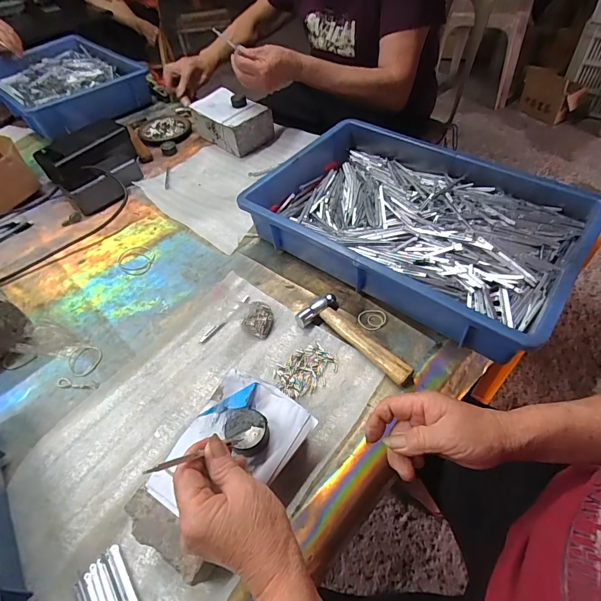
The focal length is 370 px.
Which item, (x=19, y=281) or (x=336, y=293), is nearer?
(x=336, y=293)

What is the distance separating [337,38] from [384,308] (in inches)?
26.35

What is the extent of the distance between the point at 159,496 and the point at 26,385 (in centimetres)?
24.9

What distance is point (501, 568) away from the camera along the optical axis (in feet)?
1.01

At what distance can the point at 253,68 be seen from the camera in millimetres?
659

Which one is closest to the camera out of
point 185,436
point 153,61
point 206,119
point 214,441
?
point 214,441

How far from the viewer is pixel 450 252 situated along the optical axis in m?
0.47

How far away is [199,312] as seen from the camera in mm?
510

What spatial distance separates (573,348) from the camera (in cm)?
95.0

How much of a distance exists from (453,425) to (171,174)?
649mm

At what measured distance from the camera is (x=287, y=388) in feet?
1.42

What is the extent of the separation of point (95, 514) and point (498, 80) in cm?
189.2

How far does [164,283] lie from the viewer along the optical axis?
1.815 ft

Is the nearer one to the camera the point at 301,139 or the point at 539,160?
the point at 301,139

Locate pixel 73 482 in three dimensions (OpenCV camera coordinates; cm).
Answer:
(-21.8, 17.6, 37.1)

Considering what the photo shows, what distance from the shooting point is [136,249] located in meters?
0.60

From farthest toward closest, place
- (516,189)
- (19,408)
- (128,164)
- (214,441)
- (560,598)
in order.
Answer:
(128,164) → (516,189) → (19,408) → (214,441) → (560,598)

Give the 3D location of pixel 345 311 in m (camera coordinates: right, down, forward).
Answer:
(0.061, 0.014, 0.491)

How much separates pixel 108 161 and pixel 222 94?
25.5cm

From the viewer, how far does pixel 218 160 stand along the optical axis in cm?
73.6

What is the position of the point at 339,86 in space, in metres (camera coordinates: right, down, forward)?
(0.076, -0.408, 0.710)

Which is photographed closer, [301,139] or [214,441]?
[214,441]

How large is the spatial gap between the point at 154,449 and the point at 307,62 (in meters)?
0.66
